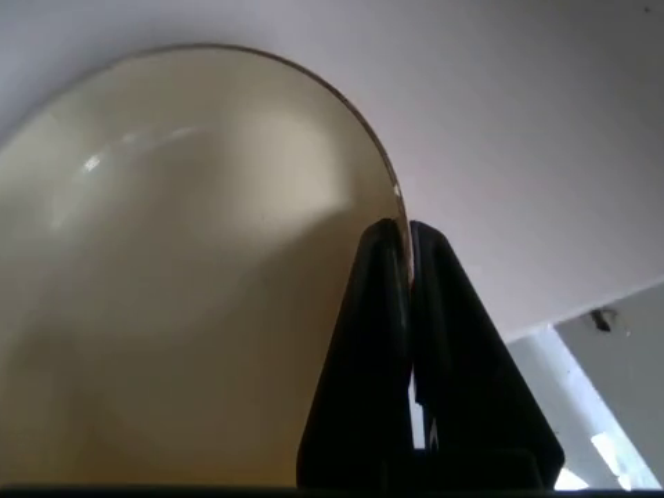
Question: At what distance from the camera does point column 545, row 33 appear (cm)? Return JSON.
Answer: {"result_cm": 14.7}

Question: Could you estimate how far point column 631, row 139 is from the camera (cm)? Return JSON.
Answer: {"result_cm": 13.8}

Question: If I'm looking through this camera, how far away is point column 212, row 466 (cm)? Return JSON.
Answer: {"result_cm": 14.0}

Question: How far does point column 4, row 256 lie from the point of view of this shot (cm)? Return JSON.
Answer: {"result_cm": 15.4}

